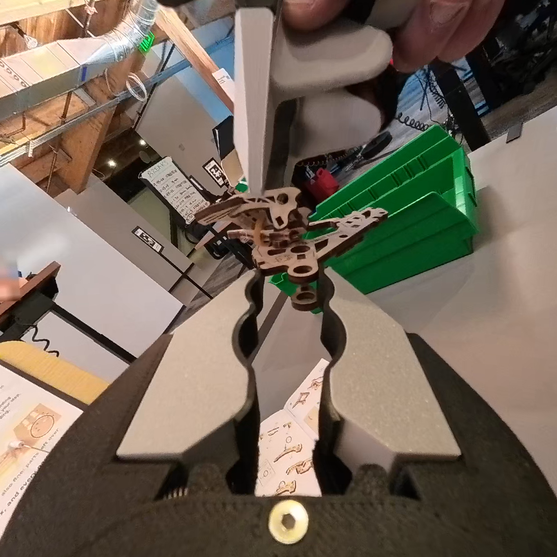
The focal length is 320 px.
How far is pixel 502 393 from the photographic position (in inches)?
9.31

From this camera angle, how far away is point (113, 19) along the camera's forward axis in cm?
430.6

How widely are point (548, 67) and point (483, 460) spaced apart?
3.03 m

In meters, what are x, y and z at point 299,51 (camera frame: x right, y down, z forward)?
(0.009, -0.087, 0.131)

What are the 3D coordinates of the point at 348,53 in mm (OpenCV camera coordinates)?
(27, -85, 128)

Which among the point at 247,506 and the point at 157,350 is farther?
the point at 157,350

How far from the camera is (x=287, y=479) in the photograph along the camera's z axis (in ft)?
1.00

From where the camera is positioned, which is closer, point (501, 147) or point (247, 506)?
point (247, 506)

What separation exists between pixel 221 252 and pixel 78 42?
8.366 feet

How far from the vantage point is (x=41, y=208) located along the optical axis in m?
4.36

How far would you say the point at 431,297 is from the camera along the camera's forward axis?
37.2cm

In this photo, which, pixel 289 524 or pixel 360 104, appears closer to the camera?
pixel 289 524

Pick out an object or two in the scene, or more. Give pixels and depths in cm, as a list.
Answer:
- grey table (525,293): 28.7 cm
- small laser-cut wooden model (289,240): 14.6 cm

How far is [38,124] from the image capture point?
473.8 centimetres

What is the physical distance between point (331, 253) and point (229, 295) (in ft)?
0.20

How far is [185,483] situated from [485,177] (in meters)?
0.56

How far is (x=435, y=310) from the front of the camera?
352mm

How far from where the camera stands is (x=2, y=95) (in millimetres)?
2914
